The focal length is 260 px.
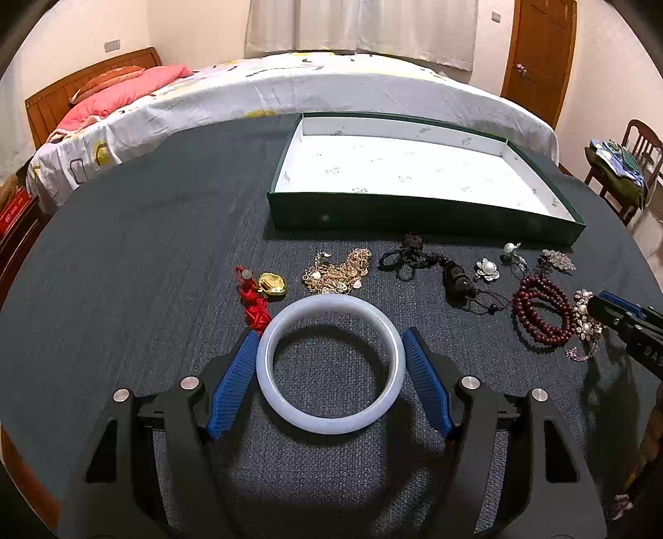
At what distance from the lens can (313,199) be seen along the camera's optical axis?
17.5 cm

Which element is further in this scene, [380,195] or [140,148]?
[140,148]

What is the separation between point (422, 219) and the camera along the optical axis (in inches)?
7.32

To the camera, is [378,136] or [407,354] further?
[378,136]

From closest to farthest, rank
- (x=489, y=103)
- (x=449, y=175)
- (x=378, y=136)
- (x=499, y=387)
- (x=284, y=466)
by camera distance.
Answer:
1. (x=284, y=466)
2. (x=499, y=387)
3. (x=449, y=175)
4. (x=378, y=136)
5. (x=489, y=103)

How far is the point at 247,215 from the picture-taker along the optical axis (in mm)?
213

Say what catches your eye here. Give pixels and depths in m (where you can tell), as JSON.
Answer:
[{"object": "gold chain", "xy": [338, 270]}, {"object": "dark cloth-covered bench", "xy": [124, 248], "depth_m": 0.188}, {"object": "black corded pendant", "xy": [456, 282], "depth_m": 0.155}, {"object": "pale bluish-white bangle", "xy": [330, 365]}]

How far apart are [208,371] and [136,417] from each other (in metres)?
0.033

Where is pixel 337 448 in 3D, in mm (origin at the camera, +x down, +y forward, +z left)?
(89, 103, -3)

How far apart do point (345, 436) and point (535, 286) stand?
0.185m

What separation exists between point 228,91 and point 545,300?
68.0 cm

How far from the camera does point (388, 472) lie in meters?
0.093

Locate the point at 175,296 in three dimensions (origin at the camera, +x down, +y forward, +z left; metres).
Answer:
(0.021, 0.157, 0.112)

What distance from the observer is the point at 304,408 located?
0.117 meters

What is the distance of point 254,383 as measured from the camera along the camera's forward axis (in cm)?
12.4

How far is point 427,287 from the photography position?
16.6 cm

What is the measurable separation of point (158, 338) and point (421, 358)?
15.6 centimetres

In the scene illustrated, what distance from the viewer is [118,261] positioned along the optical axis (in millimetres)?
178
